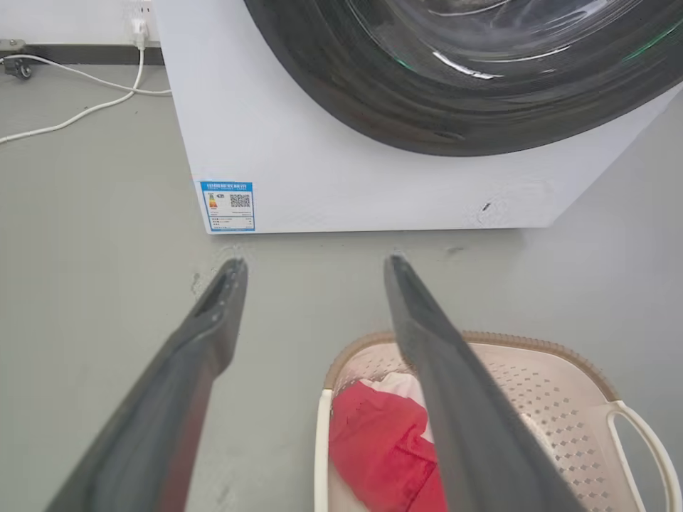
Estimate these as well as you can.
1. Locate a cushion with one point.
I can't spot any cushion.
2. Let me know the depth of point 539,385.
418 mm.
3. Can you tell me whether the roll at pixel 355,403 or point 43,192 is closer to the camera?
The camera can't see the roll from here.
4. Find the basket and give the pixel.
546,385
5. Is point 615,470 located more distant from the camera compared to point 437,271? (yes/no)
No.
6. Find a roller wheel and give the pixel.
No roller wheel in view, so I can't say.
